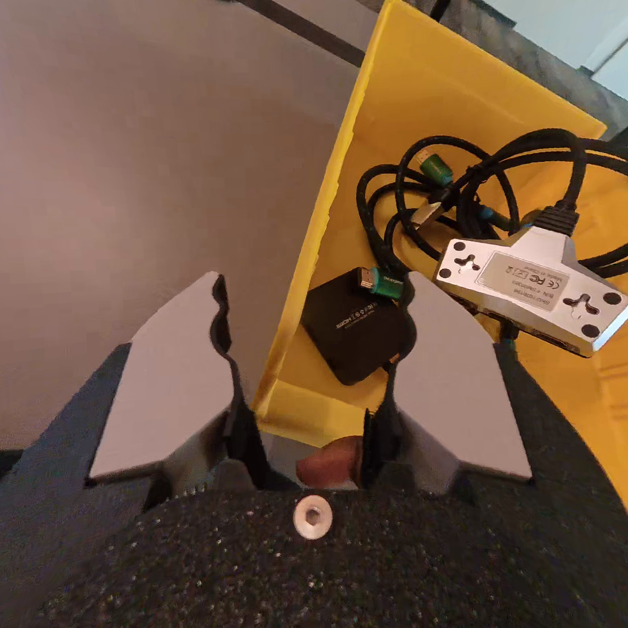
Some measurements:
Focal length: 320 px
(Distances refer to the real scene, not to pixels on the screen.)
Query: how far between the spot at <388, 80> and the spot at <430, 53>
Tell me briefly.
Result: Close to 0.036m.
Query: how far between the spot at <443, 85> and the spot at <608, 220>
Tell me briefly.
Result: Close to 0.164m.
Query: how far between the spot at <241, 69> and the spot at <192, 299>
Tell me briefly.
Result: Close to 0.293m.
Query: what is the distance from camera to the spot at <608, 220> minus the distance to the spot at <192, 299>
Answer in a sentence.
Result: It's 0.123m deeper.
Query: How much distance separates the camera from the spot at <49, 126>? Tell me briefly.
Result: Roughly 0.200m.
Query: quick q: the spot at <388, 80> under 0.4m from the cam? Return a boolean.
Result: true
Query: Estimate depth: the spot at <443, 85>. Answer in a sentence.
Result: Its depth is about 0.254m.
